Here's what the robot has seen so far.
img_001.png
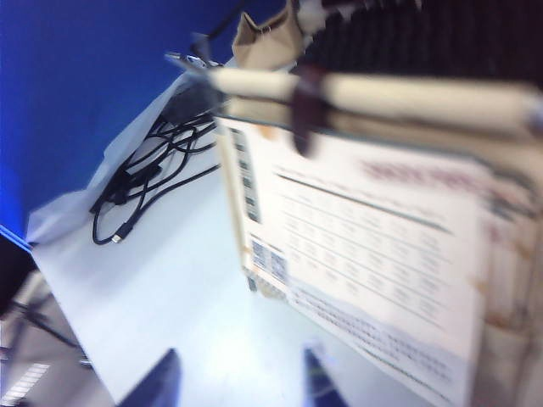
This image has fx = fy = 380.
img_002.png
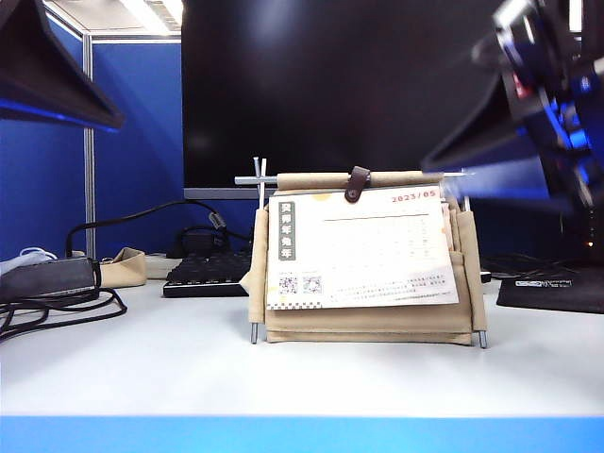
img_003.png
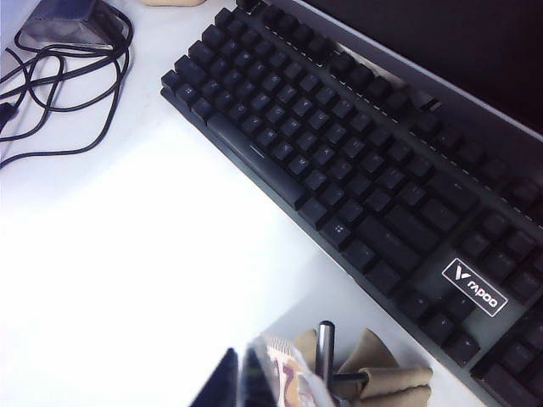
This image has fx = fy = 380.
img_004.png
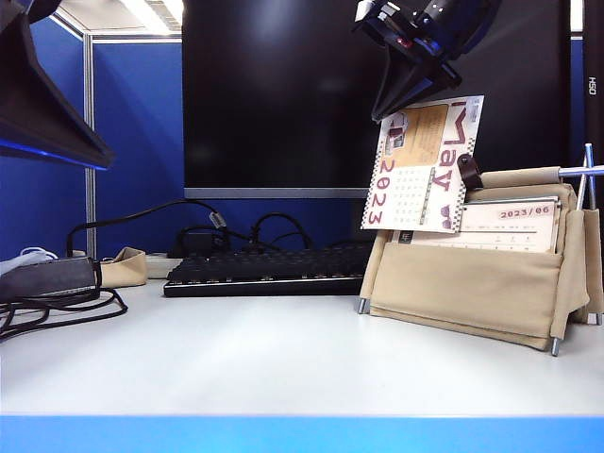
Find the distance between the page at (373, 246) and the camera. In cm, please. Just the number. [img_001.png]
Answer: 16.2
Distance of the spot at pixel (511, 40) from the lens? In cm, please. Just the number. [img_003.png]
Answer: 15.0
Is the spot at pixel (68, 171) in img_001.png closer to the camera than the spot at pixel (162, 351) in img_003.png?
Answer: No.
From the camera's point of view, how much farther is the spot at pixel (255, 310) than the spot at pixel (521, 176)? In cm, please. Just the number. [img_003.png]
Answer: 6.0
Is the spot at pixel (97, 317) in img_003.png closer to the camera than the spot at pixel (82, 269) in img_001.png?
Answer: Yes.
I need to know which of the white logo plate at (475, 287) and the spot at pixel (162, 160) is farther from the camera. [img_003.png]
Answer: spot at pixel (162, 160)
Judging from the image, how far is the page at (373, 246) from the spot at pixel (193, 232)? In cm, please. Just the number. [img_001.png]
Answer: 25.3
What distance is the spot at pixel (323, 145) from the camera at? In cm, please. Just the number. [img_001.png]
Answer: 16.2
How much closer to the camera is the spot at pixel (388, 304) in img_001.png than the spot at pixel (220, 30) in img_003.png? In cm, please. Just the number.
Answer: 19.5
